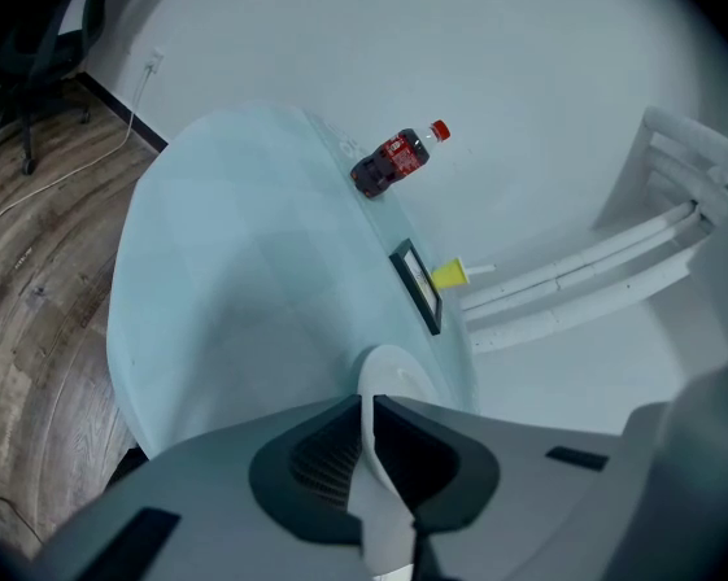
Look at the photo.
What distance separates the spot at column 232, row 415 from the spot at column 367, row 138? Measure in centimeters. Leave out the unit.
81.5
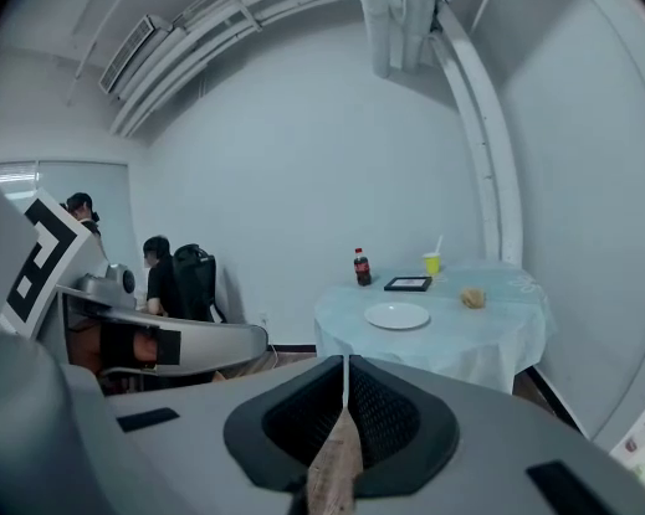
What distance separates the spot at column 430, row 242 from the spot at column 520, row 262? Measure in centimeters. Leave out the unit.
58.6
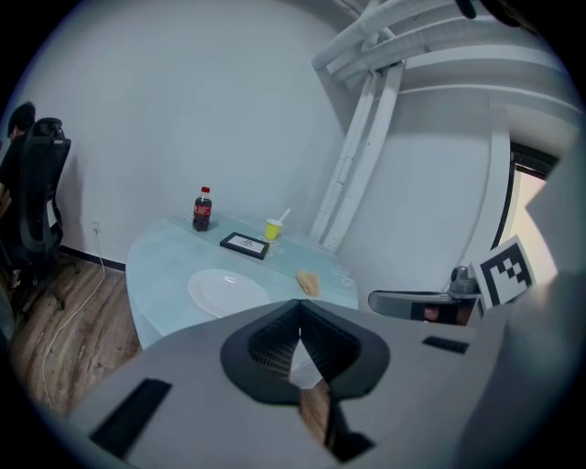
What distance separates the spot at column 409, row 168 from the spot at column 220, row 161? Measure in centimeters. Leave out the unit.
114.3
